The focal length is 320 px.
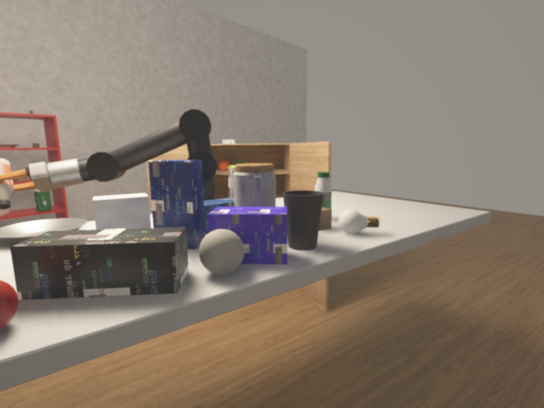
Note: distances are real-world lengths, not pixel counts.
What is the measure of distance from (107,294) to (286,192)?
1.117ft

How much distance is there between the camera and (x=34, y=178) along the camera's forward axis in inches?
32.77

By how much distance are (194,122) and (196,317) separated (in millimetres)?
597

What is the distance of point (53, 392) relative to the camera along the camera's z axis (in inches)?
42.50

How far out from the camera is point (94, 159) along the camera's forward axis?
0.89 m

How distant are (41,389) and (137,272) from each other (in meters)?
1.07

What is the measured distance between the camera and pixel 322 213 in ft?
2.36

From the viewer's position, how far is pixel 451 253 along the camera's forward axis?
245.0 centimetres

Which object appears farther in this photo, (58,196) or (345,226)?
(58,196)

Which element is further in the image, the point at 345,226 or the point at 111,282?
the point at 345,226

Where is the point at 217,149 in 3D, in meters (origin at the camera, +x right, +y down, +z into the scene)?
(-0.355, -0.355, 2.090)

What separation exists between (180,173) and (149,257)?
0.21m

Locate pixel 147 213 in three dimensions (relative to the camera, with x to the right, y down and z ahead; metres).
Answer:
(-0.260, 0.021, 0.665)

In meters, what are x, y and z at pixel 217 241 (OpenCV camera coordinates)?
(-0.077, 0.053, 0.448)

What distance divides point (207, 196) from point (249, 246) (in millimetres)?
436

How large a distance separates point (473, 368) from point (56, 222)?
4.710 feet

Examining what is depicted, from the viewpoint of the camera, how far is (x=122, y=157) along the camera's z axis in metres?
0.90

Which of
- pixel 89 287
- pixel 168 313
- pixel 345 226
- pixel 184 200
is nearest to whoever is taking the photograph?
pixel 168 313

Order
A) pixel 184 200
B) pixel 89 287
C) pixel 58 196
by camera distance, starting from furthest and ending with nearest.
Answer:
1. pixel 58 196
2. pixel 184 200
3. pixel 89 287

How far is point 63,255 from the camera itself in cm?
39.4

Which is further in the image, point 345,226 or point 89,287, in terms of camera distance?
point 345,226

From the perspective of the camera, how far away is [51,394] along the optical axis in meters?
1.07

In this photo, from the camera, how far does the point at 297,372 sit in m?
1.16
